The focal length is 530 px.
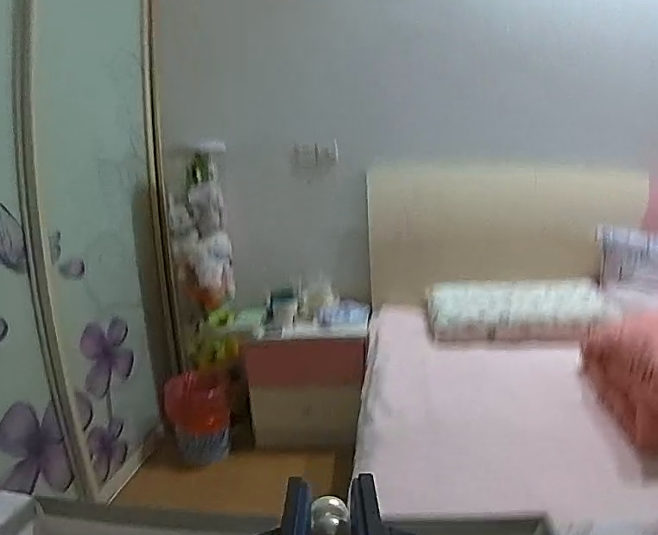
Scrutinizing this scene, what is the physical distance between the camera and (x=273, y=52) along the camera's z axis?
2.09 meters

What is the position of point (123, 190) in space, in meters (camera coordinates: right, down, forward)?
(-0.777, -0.313, 1.922)

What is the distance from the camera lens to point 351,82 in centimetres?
206.9

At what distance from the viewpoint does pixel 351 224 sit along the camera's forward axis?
2.13 metres

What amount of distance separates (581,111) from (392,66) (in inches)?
31.00

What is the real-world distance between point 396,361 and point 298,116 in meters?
1.11

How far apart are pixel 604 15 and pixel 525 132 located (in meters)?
0.69

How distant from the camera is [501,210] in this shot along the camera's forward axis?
1.99m

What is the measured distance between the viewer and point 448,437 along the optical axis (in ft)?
3.45

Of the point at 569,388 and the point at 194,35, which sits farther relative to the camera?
the point at 194,35

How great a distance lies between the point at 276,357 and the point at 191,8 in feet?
5.09

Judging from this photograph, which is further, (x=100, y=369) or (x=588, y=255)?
(x=588, y=255)

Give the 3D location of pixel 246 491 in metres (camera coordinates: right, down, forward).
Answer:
(-0.279, 0.737, 1.650)

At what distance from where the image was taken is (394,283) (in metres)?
2.07

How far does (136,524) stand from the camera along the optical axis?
0.918ft

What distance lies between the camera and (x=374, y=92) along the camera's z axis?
206.4 centimetres

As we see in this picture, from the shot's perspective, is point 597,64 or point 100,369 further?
point 597,64

